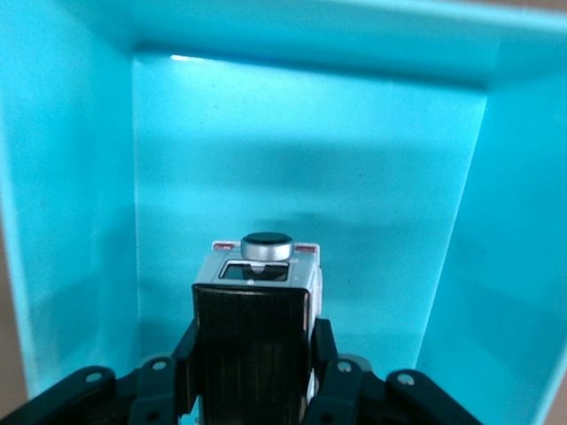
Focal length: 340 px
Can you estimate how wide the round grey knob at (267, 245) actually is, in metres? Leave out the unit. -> 0.021
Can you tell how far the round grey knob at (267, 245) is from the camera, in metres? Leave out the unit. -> 0.137
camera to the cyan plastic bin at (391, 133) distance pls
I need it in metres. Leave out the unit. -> 0.219
